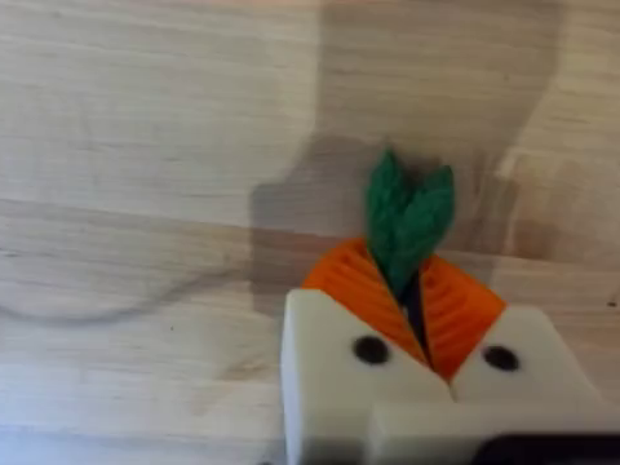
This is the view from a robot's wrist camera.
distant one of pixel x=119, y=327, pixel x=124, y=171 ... pixel x=119, y=327
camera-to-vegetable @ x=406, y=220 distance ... 18 cm
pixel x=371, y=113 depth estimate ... 17 cm
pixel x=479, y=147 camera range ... 18 cm
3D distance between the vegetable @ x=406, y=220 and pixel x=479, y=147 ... 4 cm
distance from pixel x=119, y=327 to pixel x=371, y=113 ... 15 cm
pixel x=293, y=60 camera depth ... 16 cm
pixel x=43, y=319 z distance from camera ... 20 cm
